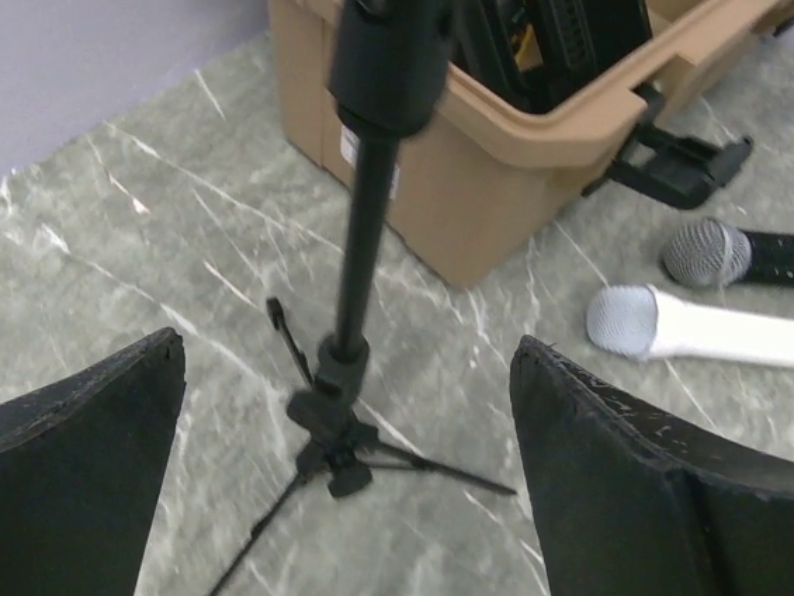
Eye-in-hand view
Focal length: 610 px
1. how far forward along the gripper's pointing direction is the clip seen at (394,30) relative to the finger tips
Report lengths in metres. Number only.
0.014
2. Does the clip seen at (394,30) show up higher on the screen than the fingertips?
yes
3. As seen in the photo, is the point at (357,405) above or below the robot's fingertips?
below
